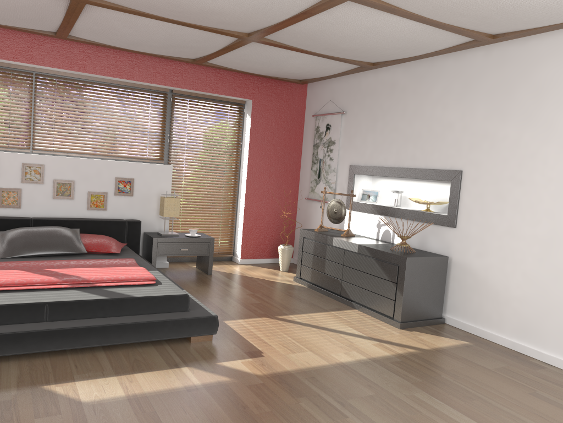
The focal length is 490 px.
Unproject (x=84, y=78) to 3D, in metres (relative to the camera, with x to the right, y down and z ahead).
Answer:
(-2.15, -1.45, 5.33)

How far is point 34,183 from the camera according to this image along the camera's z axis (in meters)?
4.97

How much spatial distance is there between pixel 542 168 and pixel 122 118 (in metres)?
4.31

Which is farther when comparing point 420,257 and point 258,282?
point 258,282

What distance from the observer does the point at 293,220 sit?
6.66m

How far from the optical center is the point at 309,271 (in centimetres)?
533

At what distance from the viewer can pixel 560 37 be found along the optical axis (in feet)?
11.7

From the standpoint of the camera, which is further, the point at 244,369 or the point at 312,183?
the point at 312,183

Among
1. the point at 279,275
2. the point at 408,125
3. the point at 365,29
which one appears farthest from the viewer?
the point at 279,275

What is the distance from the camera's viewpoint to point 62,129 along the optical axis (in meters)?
5.28

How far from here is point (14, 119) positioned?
5064 millimetres

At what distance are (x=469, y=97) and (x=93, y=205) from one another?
3.92 meters

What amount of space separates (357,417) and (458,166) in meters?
2.60

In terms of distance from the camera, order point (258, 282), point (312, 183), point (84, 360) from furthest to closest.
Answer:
point (312, 183) > point (258, 282) > point (84, 360)

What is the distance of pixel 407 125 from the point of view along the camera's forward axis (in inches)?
193

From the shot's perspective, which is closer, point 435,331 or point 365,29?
point 365,29

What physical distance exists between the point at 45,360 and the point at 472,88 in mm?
3861

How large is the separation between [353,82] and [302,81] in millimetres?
729

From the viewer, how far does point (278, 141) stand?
641 centimetres

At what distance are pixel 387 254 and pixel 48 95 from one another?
3.92 meters

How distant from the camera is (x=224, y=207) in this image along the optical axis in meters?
6.34

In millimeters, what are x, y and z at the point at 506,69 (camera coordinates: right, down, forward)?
(1817, -1146, 3945)

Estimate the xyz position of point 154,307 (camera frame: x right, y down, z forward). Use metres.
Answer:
(-0.88, 0.66, 3.36)
